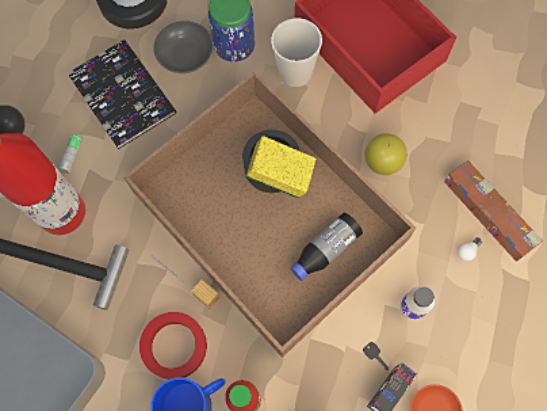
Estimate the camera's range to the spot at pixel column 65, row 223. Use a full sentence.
The spot at pixel column 65, row 223 is at a depth of 110 cm.

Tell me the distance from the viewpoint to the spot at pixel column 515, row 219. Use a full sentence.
As far as I can tell, the spot at pixel column 515, row 219 is 110 cm from the camera.

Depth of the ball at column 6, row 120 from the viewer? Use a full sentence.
The range from the camera to the ball at column 6, row 120 is 115 cm.

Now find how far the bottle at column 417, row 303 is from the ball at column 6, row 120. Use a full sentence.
Taking depth into account, the ball at column 6, row 120 and the bottle at column 417, row 303 are 78 cm apart.

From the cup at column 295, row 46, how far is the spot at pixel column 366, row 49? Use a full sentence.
Measured point to point, the cup at column 295, row 46 and the spot at pixel column 366, row 49 are 14 cm apart.

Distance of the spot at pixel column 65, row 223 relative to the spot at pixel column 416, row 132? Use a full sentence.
The distance of the spot at pixel column 416, row 132 from the spot at pixel column 65, row 223 is about 65 cm.

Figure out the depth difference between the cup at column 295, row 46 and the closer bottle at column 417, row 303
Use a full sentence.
Relative to the camera, the cup at column 295, row 46 is deeper than the bottle at column 417, row 303 by 22 cm.

